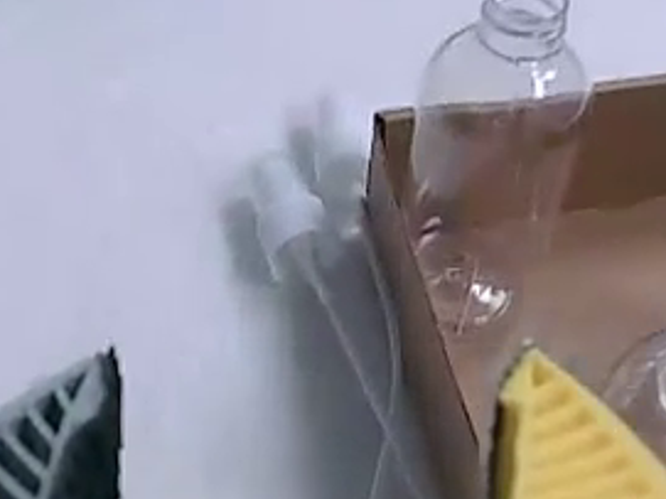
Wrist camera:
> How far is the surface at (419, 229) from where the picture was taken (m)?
0.301 meters.
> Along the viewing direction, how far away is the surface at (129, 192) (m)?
0.339 meters.
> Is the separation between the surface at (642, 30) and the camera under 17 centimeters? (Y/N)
N.
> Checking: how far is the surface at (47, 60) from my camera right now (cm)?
36.6 centimeters.
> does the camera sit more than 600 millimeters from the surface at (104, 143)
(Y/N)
N.
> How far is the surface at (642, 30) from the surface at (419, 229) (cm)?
14.6 centimeters.
